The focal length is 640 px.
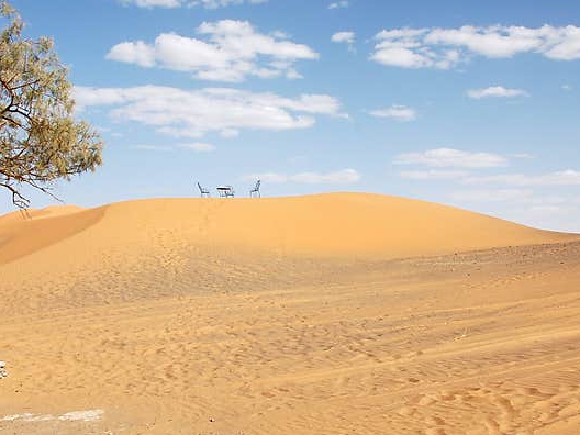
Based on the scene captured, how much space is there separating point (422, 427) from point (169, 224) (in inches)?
1145

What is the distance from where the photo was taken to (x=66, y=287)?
23.2 m

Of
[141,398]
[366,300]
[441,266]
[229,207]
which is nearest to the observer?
[141,398]

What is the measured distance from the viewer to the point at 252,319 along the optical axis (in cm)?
1661

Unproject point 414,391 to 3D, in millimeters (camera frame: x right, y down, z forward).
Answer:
(1799, 2536, 9335)

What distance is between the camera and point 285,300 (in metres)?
19.4

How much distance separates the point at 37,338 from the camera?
15.0 metres

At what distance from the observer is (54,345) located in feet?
46.7

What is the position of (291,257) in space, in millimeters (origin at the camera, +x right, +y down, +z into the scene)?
(53, 1924, 30303)

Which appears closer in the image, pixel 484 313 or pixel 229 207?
pixel 484 313

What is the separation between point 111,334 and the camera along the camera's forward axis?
15.3m

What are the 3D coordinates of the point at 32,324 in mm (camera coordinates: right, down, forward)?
(-7191, 2993, 17127)

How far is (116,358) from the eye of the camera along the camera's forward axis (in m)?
12.8

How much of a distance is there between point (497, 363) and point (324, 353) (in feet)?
10.8

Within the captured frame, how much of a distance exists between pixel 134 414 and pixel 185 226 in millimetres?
26644

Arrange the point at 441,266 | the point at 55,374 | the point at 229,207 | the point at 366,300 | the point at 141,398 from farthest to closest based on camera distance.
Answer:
1. the point at 229,207
2. the point at 441,266
3. the point at 366,300
4. the point at 55,374
5. the point at 141,398

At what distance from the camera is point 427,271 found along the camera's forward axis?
2390 centimetres

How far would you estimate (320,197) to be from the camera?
46575mm

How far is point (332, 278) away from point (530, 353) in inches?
531

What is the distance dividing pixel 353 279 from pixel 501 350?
12.4 metres

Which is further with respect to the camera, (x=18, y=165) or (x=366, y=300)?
(x=366, y=300)

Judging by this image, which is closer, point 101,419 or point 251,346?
point 101,419

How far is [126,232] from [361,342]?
2273 cm
